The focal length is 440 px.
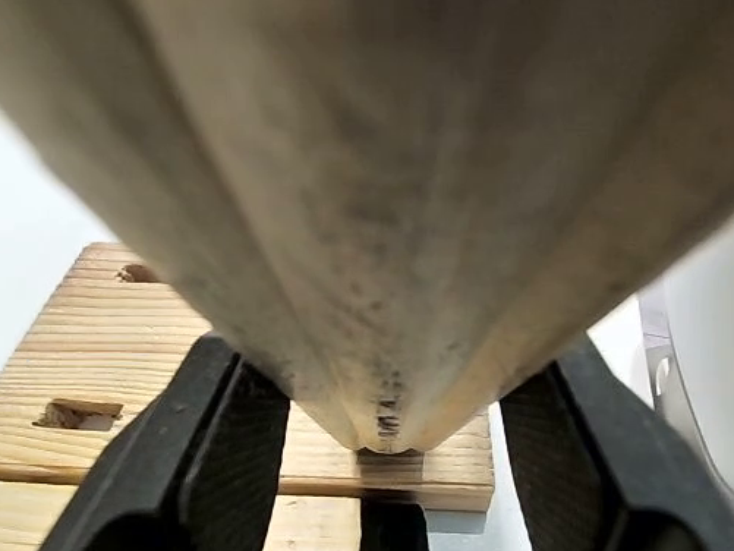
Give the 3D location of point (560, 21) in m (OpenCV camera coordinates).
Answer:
(0.012, -0.016, 0.028)

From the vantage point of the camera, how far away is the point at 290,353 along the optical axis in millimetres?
63

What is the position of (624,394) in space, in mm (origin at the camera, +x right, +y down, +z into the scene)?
(37, 17, 63)

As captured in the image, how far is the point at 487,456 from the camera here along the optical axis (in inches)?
5.74

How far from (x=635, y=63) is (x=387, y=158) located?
18mm

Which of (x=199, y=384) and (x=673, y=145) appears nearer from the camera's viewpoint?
(x=673, y=145)

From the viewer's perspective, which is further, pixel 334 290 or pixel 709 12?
pixel 334 290

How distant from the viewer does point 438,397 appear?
0.243 feet

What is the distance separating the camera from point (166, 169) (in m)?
0.04

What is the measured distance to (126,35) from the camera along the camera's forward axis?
1.20 inches

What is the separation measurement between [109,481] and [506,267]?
55 millimetres

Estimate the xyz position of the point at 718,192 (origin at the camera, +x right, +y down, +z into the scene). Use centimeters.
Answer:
(3.0, -0.7, 3.7)

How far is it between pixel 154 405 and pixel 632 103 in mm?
66

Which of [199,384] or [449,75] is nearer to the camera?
[449,75]

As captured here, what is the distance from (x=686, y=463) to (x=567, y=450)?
0.045ft

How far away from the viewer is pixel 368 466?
13.6 cm

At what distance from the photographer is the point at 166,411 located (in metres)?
0.06

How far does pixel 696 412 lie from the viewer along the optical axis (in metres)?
0.18

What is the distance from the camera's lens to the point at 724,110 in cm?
3.2

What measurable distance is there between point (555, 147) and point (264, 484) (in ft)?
0.23
